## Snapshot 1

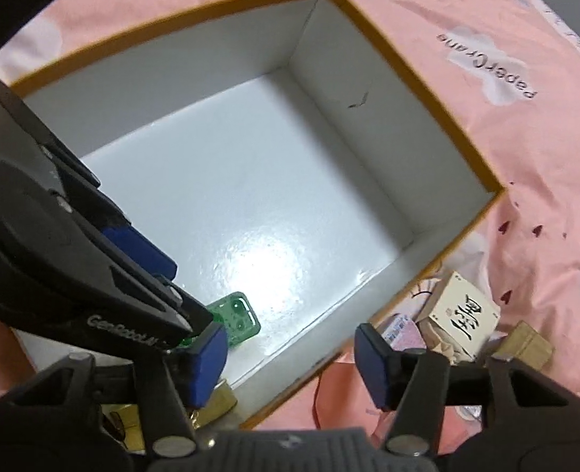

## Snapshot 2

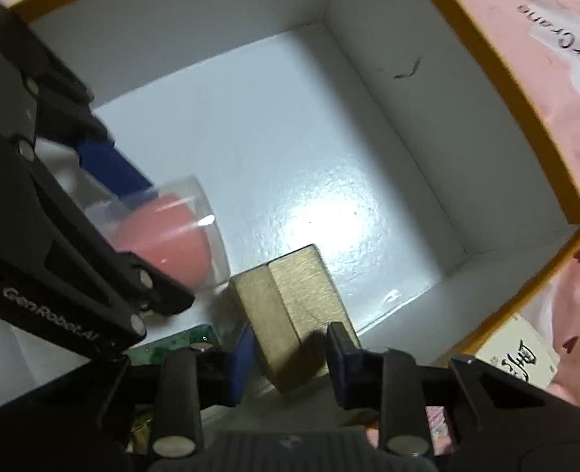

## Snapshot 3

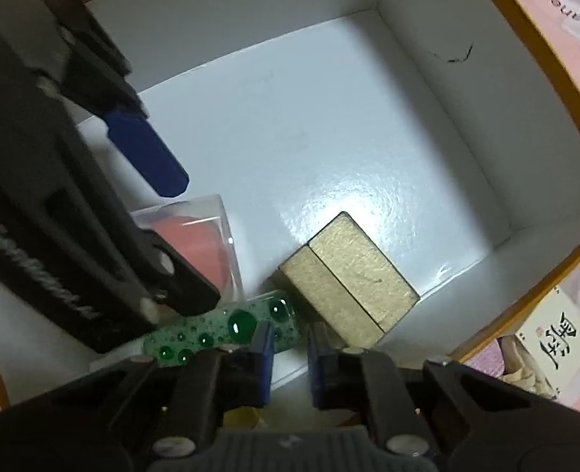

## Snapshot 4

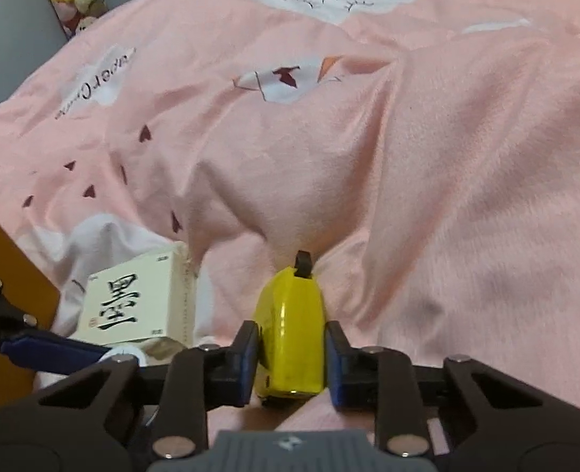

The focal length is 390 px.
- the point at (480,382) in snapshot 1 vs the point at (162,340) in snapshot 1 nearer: point at (480,382) in snapshot 1
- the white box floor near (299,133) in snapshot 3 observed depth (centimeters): 25
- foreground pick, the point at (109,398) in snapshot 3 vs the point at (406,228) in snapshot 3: point at (109,398) in snapshot 3
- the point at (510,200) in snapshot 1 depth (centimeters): 35
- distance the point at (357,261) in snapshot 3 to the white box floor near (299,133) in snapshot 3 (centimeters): 10
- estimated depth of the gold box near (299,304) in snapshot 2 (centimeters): 17
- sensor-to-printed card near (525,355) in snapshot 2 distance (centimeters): 22
